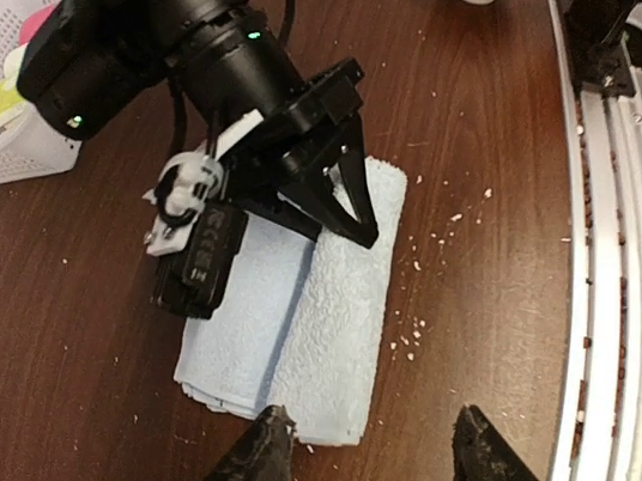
[request] Would you say the claw sits to the left of the basket @ (x=24, y=151)? Write 1 for yes and 0 for no.
[reply] 0
[request] Getting the basket @ (x=24, y=151) to the towel @ (x=290, y=340) means moving it which way on screen, right or left?
[reply] right
[request] is the basket @ (x=24, y=151) down or up from the towel @ (x=290, y=340) in the frame
[reply] up
[request] If the camera-carrying gripper advances 10 inches, do the fingertips travel past the point even with the towel @ (x=290, y=340)? Write 1 for yes and 0 for no.
[reply] 1
